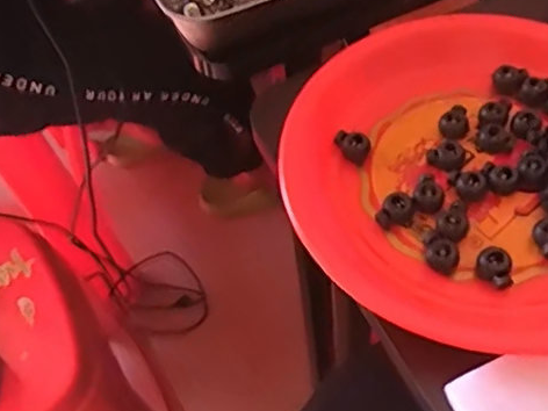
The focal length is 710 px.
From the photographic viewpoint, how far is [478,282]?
370mm

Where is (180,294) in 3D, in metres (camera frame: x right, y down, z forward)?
(-0.153, 0.145, 1.193)

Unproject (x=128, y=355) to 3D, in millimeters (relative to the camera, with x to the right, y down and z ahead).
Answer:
(-231, 238, 1159)

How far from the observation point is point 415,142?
1.394 feet

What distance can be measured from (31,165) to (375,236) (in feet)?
3.596

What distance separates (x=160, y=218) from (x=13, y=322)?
53.9 cm

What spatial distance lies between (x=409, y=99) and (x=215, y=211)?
88.5 centimetres

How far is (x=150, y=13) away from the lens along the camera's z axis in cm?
109.8

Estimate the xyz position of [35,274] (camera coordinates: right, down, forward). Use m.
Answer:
(-0.256, 0.073, 0.782)

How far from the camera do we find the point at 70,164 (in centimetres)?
139.1

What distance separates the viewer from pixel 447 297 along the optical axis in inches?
14.45

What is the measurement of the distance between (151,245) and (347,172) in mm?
865

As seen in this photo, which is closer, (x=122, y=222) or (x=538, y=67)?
(x=538, y=67)

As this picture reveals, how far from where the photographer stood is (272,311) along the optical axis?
3.844ft

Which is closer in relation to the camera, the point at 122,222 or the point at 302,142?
the point at 302,142

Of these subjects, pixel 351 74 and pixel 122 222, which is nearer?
pixel 351 74

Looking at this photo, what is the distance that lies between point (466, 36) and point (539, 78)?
0.175ft

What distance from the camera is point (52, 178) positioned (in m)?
1.405

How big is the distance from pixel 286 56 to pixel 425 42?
0.373ft

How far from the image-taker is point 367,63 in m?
0.438

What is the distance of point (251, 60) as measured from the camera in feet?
1.654
